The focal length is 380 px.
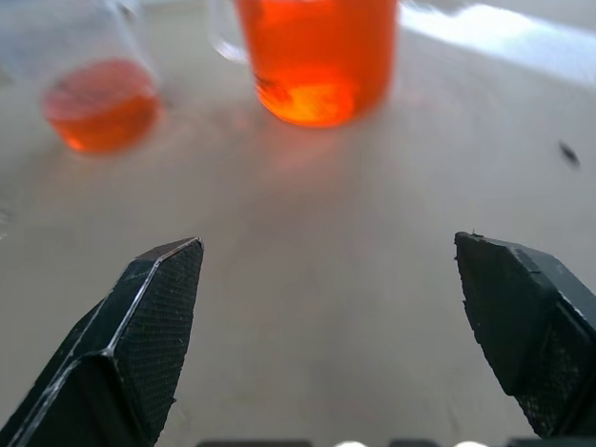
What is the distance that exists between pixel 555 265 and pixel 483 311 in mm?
20

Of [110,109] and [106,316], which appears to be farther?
[110,109]

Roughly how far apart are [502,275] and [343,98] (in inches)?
5.84

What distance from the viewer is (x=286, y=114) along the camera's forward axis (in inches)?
8.42

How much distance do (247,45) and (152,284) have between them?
0.555ft

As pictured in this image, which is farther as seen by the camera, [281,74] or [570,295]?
[281,74]

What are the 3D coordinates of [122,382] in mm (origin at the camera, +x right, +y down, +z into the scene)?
(-28, 26, 60)

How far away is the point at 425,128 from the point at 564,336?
154mm

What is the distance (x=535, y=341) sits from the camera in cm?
7.0

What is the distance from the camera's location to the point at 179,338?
0.270ft

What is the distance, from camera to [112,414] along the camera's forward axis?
6.1cm

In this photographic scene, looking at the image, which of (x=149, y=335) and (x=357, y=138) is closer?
(x=149, y=335)

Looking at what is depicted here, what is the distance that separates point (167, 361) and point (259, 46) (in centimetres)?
16.7

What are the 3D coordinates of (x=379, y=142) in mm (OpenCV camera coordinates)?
(42, -42, 195)

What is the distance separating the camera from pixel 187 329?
88 mm

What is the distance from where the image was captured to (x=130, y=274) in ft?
0.238

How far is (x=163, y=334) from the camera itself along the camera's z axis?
7.4 cm

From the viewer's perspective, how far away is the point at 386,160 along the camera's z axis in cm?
18.5

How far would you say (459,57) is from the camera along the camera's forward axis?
0.790 feet

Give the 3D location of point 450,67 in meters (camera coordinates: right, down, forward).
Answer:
(0.095, -0.097, 0.235)

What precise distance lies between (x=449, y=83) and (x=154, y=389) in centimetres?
22.5
